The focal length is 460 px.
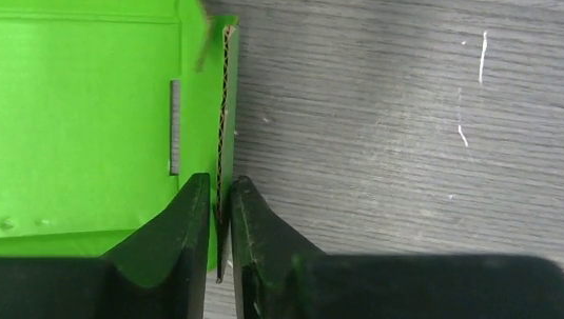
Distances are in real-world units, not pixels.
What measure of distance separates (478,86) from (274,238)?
10.1 cm

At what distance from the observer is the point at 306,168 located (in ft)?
0.542

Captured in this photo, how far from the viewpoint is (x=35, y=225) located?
0.159 m

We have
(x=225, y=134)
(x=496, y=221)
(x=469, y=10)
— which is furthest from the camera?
(x=496, y=221)

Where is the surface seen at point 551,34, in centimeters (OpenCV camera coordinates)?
(8.6, -4.0, 15.3)

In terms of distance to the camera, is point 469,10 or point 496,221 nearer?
point 469,10

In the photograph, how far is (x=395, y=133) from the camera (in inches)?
6.37

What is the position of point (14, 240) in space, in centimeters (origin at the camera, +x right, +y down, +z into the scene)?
(-9.8, 3.0, 15.8)

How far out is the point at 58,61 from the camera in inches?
5.72

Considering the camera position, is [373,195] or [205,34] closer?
[205,34]

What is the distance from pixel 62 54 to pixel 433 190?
13.7cm

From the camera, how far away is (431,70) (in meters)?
0.156

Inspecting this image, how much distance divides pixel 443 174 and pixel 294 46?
68 mm

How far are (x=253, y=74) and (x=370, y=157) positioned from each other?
50mm

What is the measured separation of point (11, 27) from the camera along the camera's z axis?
0.138 metres

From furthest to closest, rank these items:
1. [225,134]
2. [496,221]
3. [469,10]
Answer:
[496,221], [469,10], [225,134]

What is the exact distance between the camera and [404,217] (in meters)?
0.170

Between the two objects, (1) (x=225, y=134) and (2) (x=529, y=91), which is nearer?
(1) (x=225, y=134)

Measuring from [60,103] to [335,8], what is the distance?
3.90 inches

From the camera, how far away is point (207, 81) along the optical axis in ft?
0.470

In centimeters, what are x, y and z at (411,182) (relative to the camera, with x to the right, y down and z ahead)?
(4.5, 0.8, 16.7)

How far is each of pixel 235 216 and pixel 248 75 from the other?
56 millimetres

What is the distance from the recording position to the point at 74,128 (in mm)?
153
